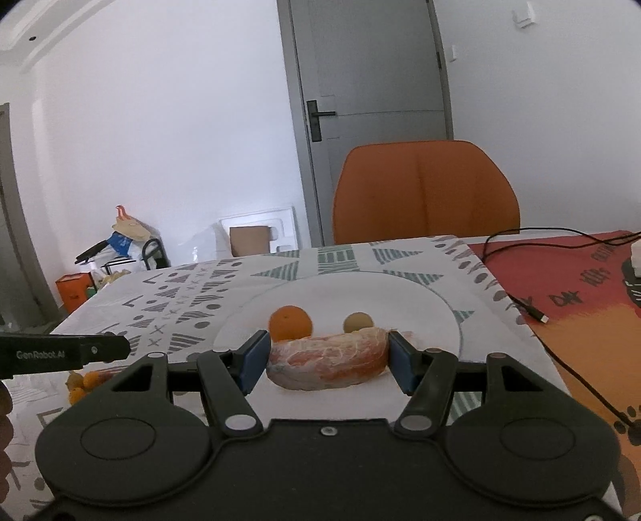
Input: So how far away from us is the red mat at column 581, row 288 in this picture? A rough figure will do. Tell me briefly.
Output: Roughly 29cm from the viewpoint.
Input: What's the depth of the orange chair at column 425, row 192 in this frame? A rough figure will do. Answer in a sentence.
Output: The camera is 73cm from the orange chair at column 425, row 192.
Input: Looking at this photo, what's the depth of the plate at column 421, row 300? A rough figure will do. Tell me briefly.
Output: About 27cm from the camera.
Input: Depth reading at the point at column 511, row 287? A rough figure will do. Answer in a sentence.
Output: The camera is 33cm from the point at column 511, row 287.
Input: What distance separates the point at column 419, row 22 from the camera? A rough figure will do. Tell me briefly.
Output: Estimated at 122cm.
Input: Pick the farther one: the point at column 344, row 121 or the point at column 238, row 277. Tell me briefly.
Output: the point at column 344, row 121
